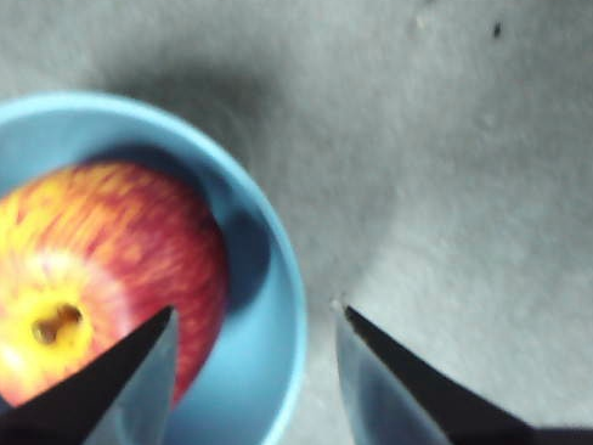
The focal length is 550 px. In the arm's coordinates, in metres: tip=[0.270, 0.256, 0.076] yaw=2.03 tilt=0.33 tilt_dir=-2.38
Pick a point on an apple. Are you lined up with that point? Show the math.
Apple: at (95, 281)
Going straight down, the gripper lands at: (272, 287)
Offset right in the picture ≈ -0.042 m
Offset up in the picture ≈ 0.007 m
Picture right, in the arm's axes = (cos(yaw), sin(yaw)) = (cos(2.03), sin(2.03)) = (-0.443, 0.896)
Picture up, in the arm's axes = (-sin(yaw), cos(yaw)) = (-0.896, -0.443)
Move = offset right × picture right + offset up × picture up = -0.042 × (-0.443, 0.896) + 0.007 × (-0.896, -0.443) = (0.012, -0.041) m
Goal = tip + move = (0.270, 0.256) + (0.012, -0.041) = (0.282, 0.215) m
Length of the move = √(0.012² + (-0.041)²) = 0.043 m
Lined up (within 0.02 m)? 0.043 ≥ 0.02, so no
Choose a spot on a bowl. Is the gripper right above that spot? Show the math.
Bowl: at (282, 276)
Going straight down, the gripper lands at: (272, 287)
Offset right in the picture ≈ 0.004 m
Offset up in the picture ≈ 0.005 m
Picture right, in the arm's axes = (cos(yaw), sin(yaw)) = (cos(2.03), sin(2.03)) = (-0.443, 0.896)
Picture up, in the arm's axes = (-sin(yaw), cos(yaw)) = (-0.896, -0.443)
Move = offset right × picture right + offset up × picture up = 0.004 × (-0.443, 0.896) + 0.005 × (-0.896, -0.443) = (-0.006, 0.001) m
Goal = tip + move = (0.270, 0.256) + (-0.006, 0.001) = (0.264, 0.257) m
Length of the move = √((-0.006)² + 0.001²) = 0.006 m
Lined up (within 0.02 m)? 0.006 < 0.02, so yes
